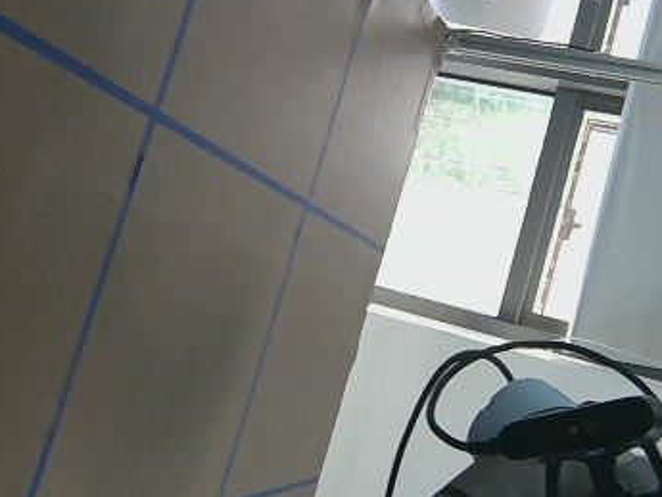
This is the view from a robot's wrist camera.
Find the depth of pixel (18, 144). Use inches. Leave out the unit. 25.0
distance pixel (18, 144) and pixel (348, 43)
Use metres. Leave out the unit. 0.596
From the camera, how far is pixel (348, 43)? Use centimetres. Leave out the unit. 114.3
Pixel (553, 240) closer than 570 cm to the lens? yes
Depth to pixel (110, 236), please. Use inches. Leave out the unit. 30.0
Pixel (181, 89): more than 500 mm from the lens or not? yes
